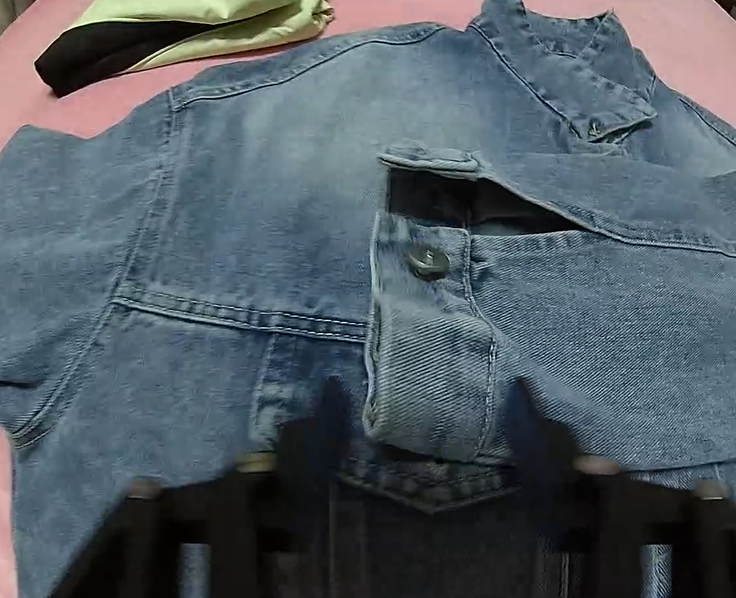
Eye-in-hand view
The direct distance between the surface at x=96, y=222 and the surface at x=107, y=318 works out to 6.0 cm.
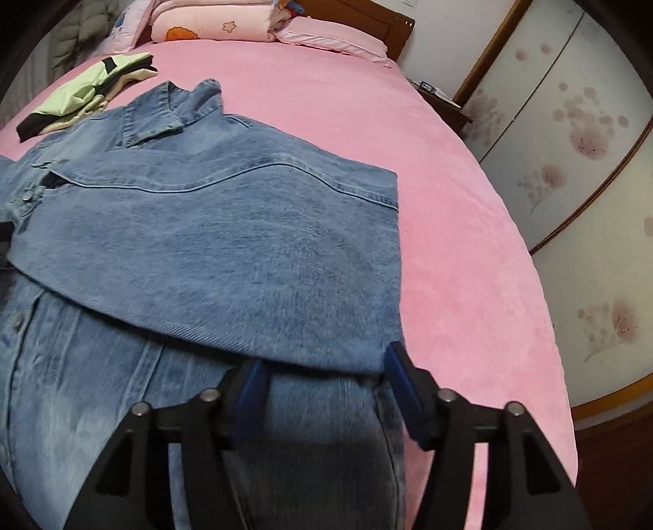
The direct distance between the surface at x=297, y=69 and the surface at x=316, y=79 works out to 9.8 cm.
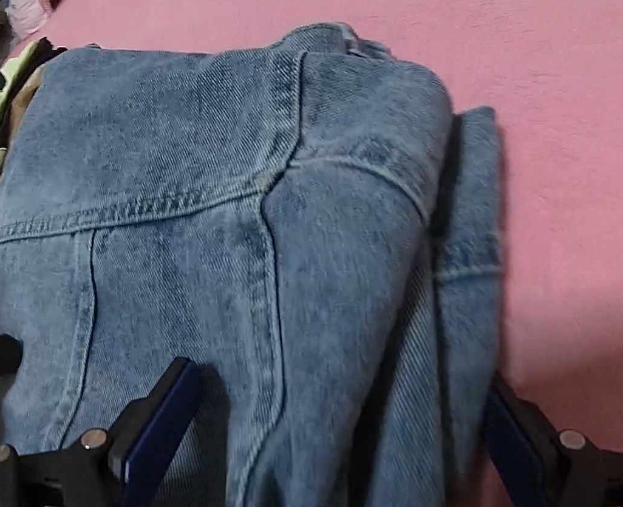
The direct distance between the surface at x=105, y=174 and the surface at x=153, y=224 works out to 4.4 cm.
